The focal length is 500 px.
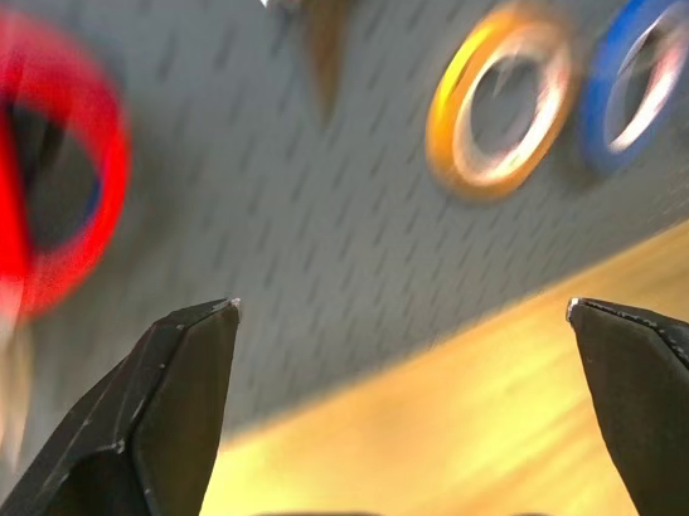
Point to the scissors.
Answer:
[39, 219]

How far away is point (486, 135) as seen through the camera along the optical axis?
0.286 m

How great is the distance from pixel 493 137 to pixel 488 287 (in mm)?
133

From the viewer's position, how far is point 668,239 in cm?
48.0

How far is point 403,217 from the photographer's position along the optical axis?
29.7 cm

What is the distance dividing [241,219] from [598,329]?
18.6cm

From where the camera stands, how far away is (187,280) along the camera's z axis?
0.251m

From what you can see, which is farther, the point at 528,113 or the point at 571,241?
the point at 571,241

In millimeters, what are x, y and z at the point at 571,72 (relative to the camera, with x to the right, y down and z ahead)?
(134, -110, 289)

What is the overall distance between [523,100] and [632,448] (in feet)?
0.798

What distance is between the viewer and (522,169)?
31.4 cm

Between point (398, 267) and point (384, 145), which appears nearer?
point (384, 145)

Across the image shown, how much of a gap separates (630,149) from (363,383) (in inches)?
10.43

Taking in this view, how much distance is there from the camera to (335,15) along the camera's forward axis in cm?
21.3

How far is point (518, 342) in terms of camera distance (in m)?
0.383

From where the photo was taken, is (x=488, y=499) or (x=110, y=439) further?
(x=488, y=499)

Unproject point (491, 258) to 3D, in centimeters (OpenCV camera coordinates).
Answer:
(10.8, 0.1, 36.2)

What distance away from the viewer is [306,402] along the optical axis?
0.346 meters
